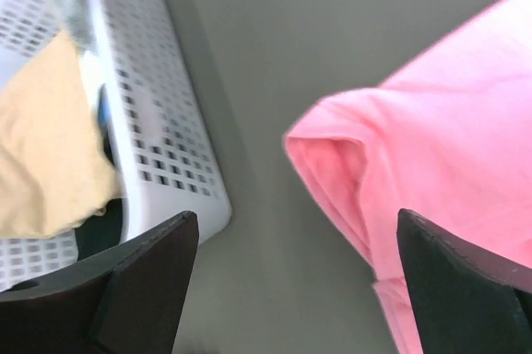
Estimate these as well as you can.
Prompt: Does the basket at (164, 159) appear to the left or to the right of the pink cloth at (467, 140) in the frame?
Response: left

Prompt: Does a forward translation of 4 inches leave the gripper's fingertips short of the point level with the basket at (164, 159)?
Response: no

